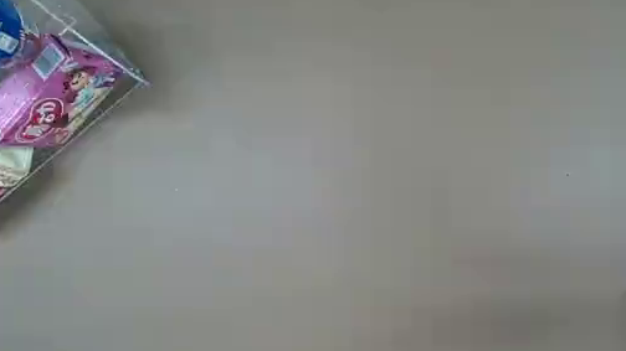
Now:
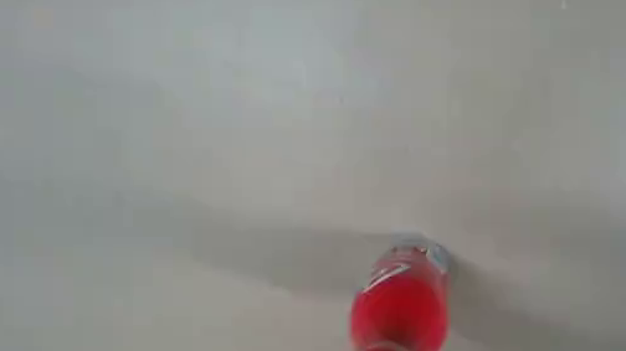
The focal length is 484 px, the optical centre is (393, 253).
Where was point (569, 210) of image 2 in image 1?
[479, 239]
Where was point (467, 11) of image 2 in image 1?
[394, 156]
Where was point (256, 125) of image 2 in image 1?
[297, 244]
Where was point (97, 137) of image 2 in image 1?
[204, 277]
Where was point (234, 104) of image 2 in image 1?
[282, 236]
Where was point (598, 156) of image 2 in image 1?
[483, 208]
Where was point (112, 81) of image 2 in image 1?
[208, 243]
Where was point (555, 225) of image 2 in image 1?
[474, 249]
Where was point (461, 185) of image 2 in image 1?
[418, 243]
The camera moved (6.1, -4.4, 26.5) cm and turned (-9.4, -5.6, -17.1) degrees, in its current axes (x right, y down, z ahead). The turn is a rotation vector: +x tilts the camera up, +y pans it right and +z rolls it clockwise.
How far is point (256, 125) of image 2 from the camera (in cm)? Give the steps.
In image 1: (297, 244)
Lens distortion: small
With the camera's turn undone = (297, 244) rotated by (9.4, 5.6, 17.1) degrees = (362, 144)
Disparity in x = 362 - 256 = 106 px
Pixels from centre = 362 - 393 = -31 px
Depth = (focal length * move right - pixels from centre * move ahead) / disparity = (484 * 6.1 - (-31) * 26.5) / 106 = (2952.4 - (-821.5)) / 106 = 3773.9 / 106 = 35.6 cm
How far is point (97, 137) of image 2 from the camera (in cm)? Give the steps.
In image 1: (204, 277)
Lens distortion: small
With the camera's turn undone = (204, 277) rotated by (9.4, 5.6, 17.1) degrees = (267, 150)
Disparity in x = 267 - 97 = 170 px
Pixels from centre = 267 - 393 = -126 px
Depth = (focal length * move right - pixels from centre * move ahead) / disparity = (484 * 6.1 - (-126) * 26.5) / 170 = (2952.4 - (-3339)) / 170 = 6291.4 / 170 = 37.0 cm
